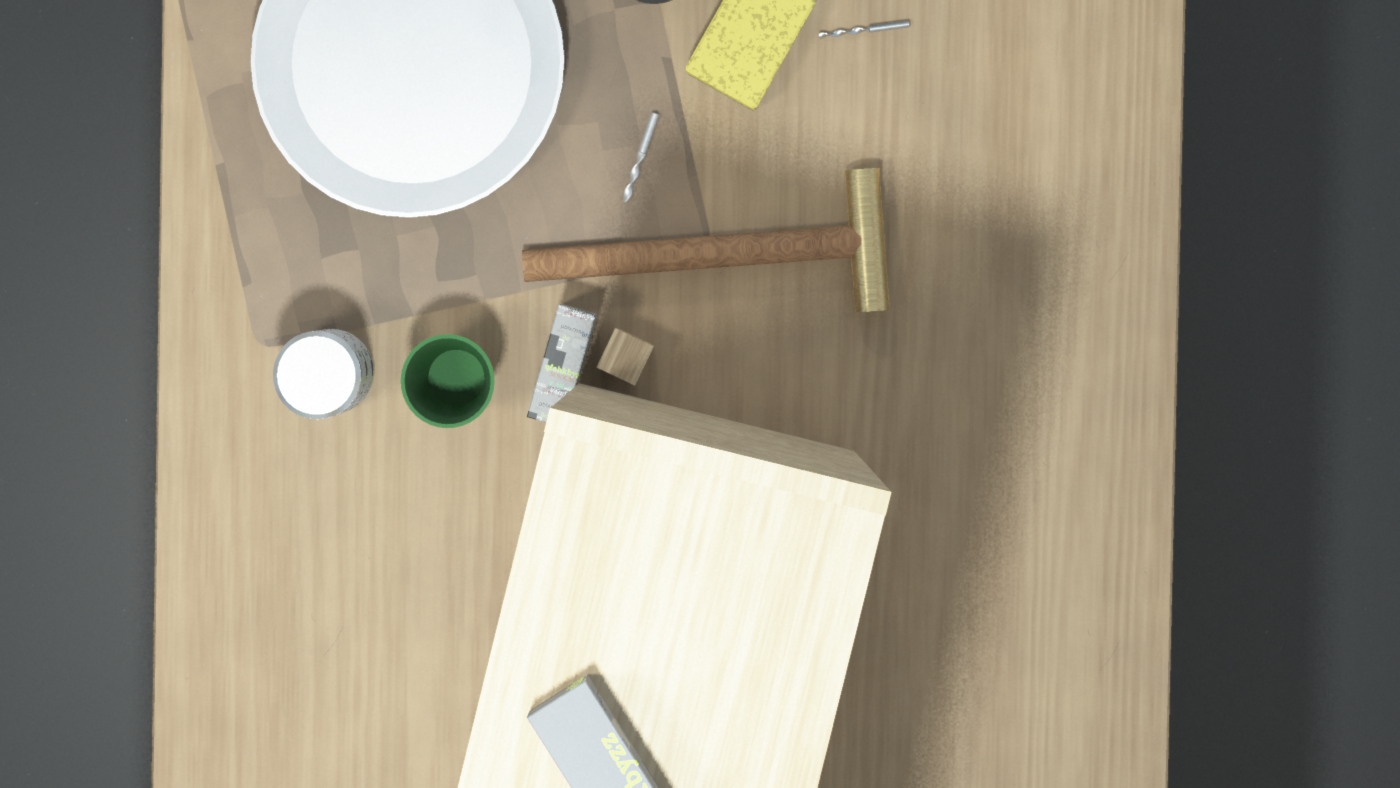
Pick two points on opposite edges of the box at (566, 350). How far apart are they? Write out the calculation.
Real size ≈ 9.0 cm
Edges: (546, 421), (578, 308)
Apparent size = sqrt((578 - 546)^2 + (421 - 308)^2) = 117 px
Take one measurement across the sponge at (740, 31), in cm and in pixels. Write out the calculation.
Real size ≈ 6.3 cm
Edges: (714, 16), (785, 56)
Apparent size = sqrt((785 - 714)^2 + (56 - 16)^2) = 81 px
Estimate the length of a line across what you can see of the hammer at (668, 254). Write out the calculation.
Real size ≈ 28.0 cm
Edges: (523, 265), (884, 238)
Apparent size = sqrt((884 - 523)^2 + (265 - 238)^2) = 362 px
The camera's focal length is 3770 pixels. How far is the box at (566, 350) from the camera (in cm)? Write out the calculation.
Distance = focal length * real size / apparent size = 3770 * 9.0 / 117 = 290.0 cm
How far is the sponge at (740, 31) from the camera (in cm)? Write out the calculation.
Distance = focal length * real size / apparent size = 3770 * 6.3 / 81 = 293.2 cm
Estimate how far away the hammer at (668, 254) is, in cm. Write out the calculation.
Distance = focal length * real size / apparent size = 3770 * 28.0 / 362 = 291.6 cm
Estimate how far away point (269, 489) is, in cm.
294.2
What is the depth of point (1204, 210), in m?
3.589
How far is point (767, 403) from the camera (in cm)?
294.0
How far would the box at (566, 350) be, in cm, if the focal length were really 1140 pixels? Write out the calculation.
Distance = focal length * real size / apparent size = 1140 * 9.0 / 117 = 87.7 cm
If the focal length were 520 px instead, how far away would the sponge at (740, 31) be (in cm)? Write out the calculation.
Distance = focal length * real size / apparent size = 520 * 6.3 / 81 = 40.4 cm
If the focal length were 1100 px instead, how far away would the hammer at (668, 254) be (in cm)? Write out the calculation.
Distance = focal length * real size / apparent size = 1100 * 28.0 / 362 = 85.1 cm
